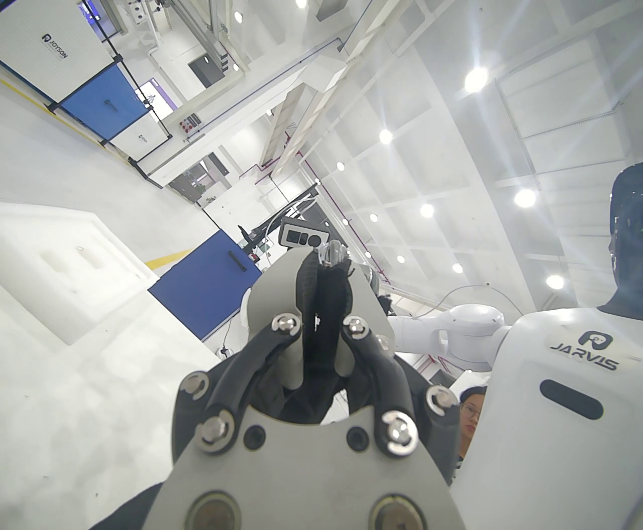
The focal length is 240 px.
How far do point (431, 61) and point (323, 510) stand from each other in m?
3.810

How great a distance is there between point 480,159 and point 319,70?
269.9 cm

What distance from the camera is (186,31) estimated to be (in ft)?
15.284

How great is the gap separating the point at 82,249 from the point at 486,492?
71.0 centimetres

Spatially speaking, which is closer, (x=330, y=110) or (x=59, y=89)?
(x=59, y=89)

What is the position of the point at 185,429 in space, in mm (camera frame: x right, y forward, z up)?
(-34, 65, -45)

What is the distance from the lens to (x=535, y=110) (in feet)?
6.979

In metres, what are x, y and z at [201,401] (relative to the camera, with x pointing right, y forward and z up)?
(-0.032, 0.071, -0.040)

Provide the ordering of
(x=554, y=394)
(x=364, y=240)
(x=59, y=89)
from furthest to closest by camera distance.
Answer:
(x=364, y=240)
(x=59, y=89)
(x=554, y=394)

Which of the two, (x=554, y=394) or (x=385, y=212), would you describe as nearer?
(x=554, y=394)

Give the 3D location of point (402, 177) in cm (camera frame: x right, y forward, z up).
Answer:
(169.3, 424.7, 162.9)

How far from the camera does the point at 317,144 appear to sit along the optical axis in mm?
5784

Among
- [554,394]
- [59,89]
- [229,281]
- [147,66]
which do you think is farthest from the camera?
[147,66]

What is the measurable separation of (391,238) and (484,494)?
19.079ft

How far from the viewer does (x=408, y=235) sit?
5130mm

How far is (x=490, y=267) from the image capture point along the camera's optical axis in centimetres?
383.1

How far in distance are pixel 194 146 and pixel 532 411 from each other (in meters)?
5.090

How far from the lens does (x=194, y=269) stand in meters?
1.320

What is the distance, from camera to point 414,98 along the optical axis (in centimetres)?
308.9

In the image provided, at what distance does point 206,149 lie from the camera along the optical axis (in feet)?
14.338

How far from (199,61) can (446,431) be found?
6.743 metres

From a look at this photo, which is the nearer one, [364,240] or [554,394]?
[554,394]

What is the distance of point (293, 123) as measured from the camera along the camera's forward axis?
19.471ft
